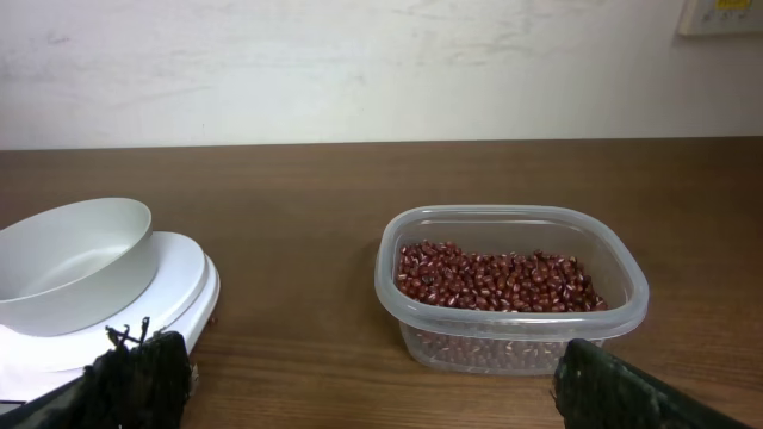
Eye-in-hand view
(1) Seen in this image, does the gripper lie left or right of the white scale located at x=43, y=361?
Solution: right
(2) The white bowl located at x=78, y=257 right of jaws? Write 1 for yes and 0 for no.
Solution: 0
(3) Would going 50 cm forward take the gripper's fingertips beyond the white bowl located at x=78, y=257? Write 1 for yes and 0 for no.
Solution: 1
